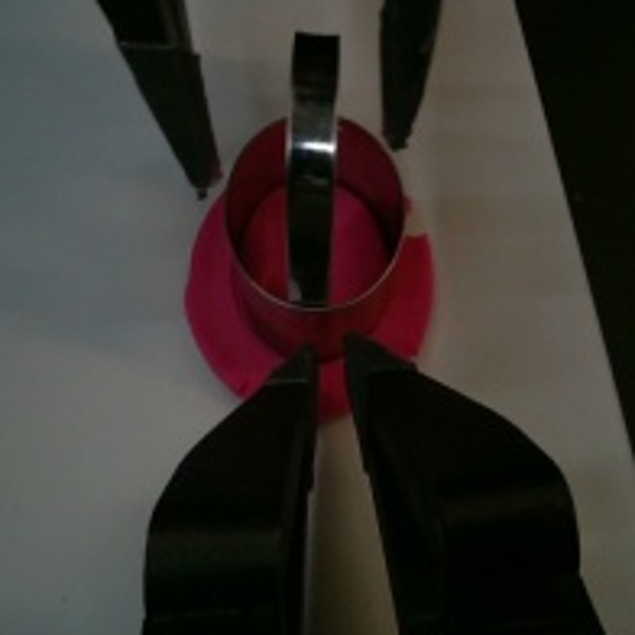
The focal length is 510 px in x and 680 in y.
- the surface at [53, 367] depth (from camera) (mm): 172
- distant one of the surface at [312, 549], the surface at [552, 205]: surface at [552, 205]
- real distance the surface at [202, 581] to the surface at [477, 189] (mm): 159
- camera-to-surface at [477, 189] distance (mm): 194
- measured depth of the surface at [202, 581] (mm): 71
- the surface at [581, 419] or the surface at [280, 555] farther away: surface at [581, 419]
